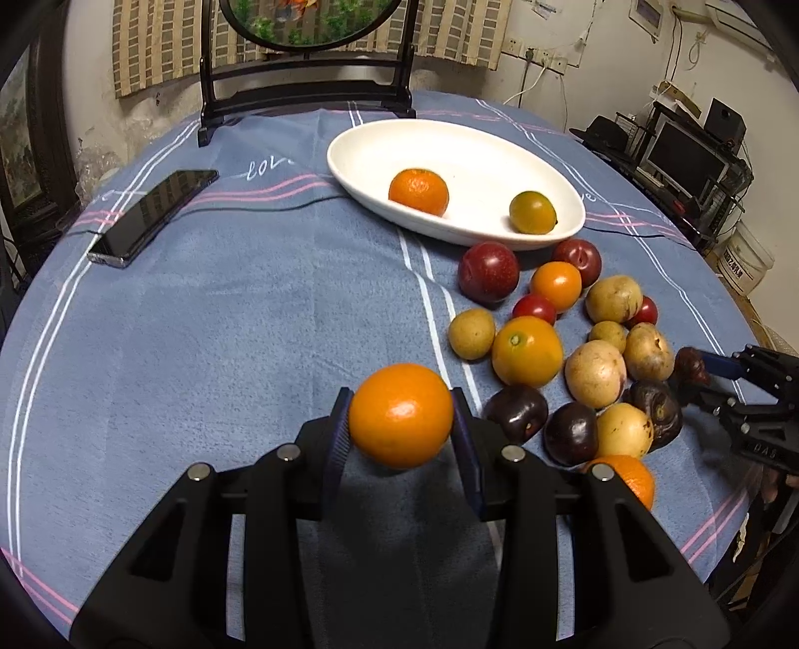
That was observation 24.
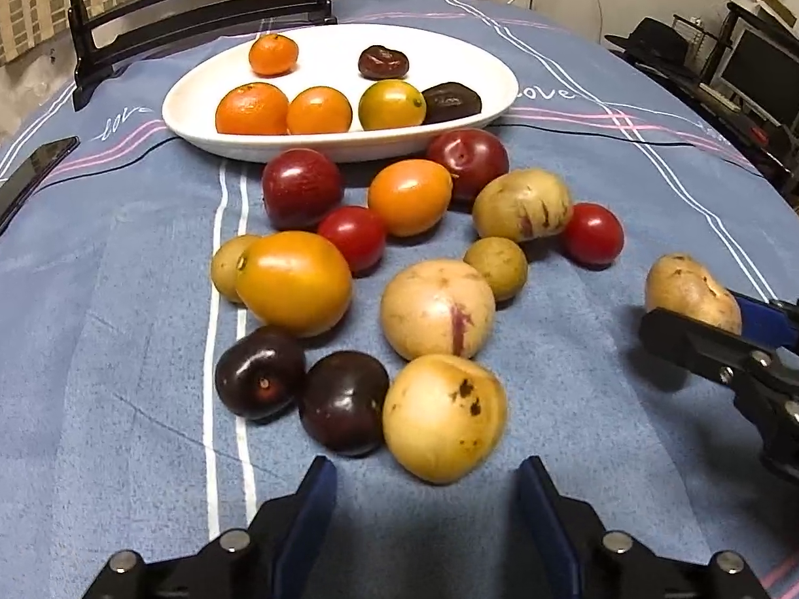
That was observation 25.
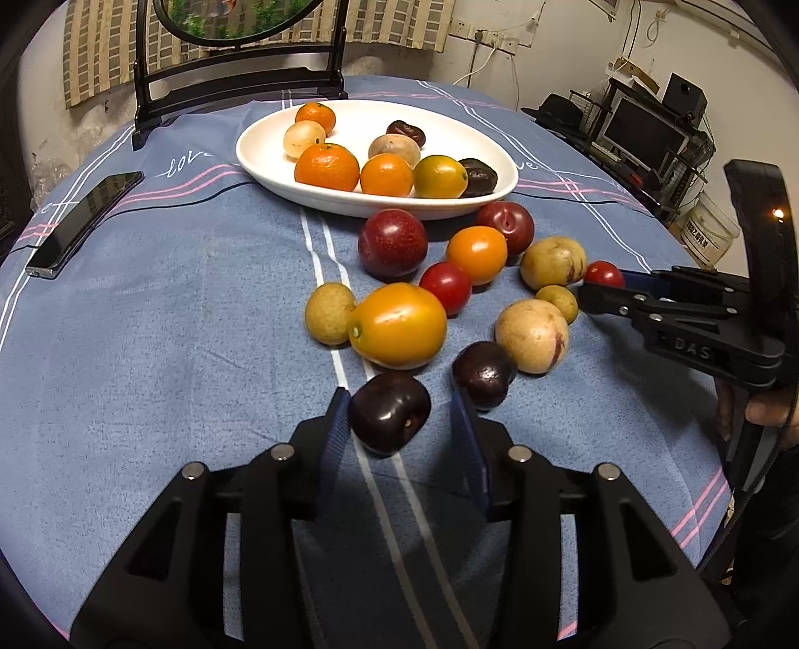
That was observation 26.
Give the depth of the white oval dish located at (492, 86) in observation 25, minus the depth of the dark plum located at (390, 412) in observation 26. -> 140 mm
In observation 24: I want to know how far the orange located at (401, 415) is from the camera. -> 93 mm
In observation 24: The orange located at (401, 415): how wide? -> 35 mm
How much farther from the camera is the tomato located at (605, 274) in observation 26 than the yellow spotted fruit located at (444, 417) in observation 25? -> 67 mm
